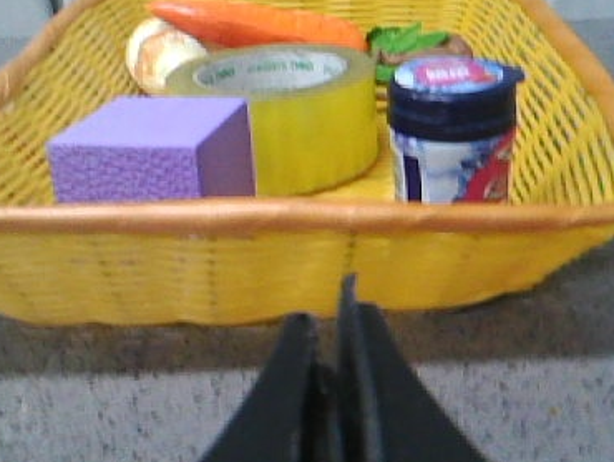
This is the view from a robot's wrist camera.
Prompt: How far laterally do the gripper fingers have to travel to be aligned with the red-and-blue lid at (455, 125)?
Response: To line the gripper up with the red-and-blue lid at (455, 125), it needs to move 4.3cm right.

Prompt: What direction, left or right, puts the gripper in line with the yellow tape roll at (282, 113)?
Response: To center on the yellow tape roll at (282, 113), the arm must translate left.

Prompt: Tell me how far the end effector's fingertips are from the yellow basket at (243, 251).
Response: The separation between the fingertips and the yellow basket at (243, 251) measures 14.8cm.

Prompt: Along the gripper's pointing direction, how far is the fingertip plane from the purple block at (150, 152)?
Response: The forward distance from the fingertips along the gripper's pointing direction to the purple block at (150, 152) is 17.6cm.

Prompt: Estimate how much forward motion is left before the fingertips draw even with the pale bread roll at (155, 57).
Response: To be level with the pale bread roll at (155, 57), the gripper must still advance 38.9cm.

Prompt: fingertips—the carrot at (259, 22) distance?
Response: The Euclidean distance from the gripper fingertips to the carrot at (259, 22) is 41.4cm.

